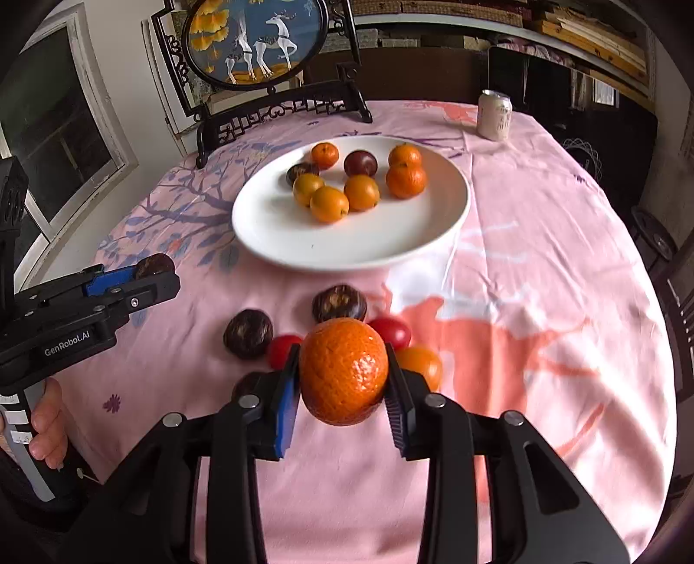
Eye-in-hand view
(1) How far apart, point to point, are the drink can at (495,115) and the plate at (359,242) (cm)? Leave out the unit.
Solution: 36.9
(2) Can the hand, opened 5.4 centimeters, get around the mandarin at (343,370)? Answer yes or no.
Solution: Yes
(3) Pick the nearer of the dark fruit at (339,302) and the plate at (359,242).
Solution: dark fruit
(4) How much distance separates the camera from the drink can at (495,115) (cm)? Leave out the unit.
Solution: 34.2
